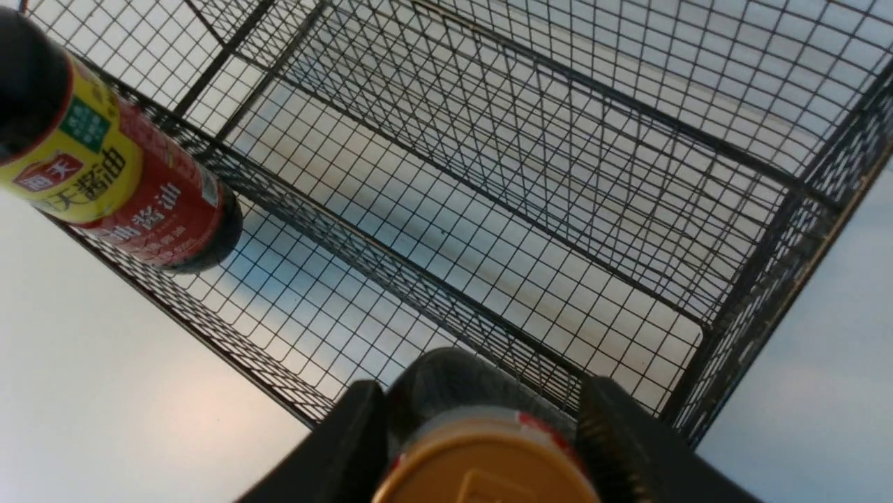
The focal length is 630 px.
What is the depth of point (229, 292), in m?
0.44
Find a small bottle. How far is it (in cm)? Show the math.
Position in the image: (94, 166)
Edges: (47, 213), (134, 106)
Apparent size = sqrt((134 - 47)^2 + (213 - 106)^2) = 138 px
Real size ≈ 6.1 cm
Depth = focal length * real size / apparent size = 630 * 6.1 / 138 = 27.8 cm
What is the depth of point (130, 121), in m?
0.28
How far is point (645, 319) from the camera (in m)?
0.37
